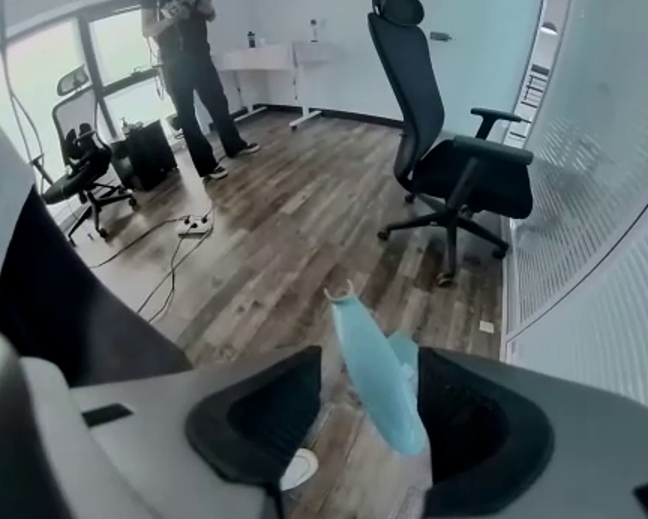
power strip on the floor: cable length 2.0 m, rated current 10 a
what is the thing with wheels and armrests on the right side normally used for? it's normally used for sitting on, like at a desk.
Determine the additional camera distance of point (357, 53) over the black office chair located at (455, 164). 3.6 feet
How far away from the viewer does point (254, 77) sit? 8.9 feet
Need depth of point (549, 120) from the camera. 2.2 feet
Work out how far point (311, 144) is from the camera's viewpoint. 6.9 feet
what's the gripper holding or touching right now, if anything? it looks like it has a light blue, elongated object between its black fingers.
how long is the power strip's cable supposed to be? the power strip's cable is listed as 2.0 m long.
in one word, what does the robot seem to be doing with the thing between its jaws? holding
